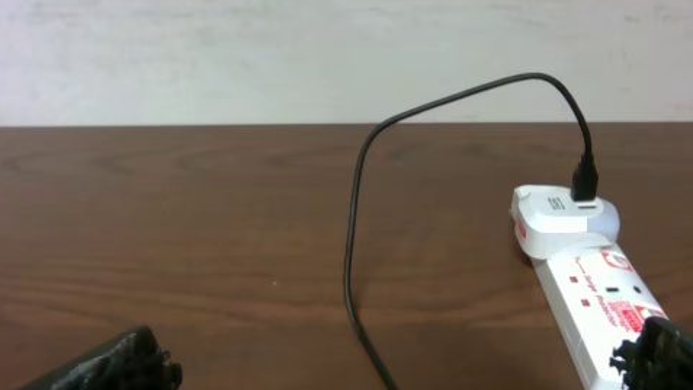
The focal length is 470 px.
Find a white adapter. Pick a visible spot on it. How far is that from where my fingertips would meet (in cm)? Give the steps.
Where the fingertips would meet: pixel (387, 368), depth ~ 9.5 cm
White adapter: pixel (600, 299), depth ~ 30.0 cm
Forward = object depth - fingertip depth = 30.0 - 9.5 = 20.5 cm
Right of the fingertips ~ 13.6 cm
Down from the fingertips ~ 3.1 cm
Straight-line distance = sqrt(forward**2 + right**2 + down**2) = sqrt(20.5**2 + 13.6**2 + 3.1**2) = 24.8 cm
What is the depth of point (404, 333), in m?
0.308
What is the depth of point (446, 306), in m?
0.328
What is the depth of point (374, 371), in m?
0.283
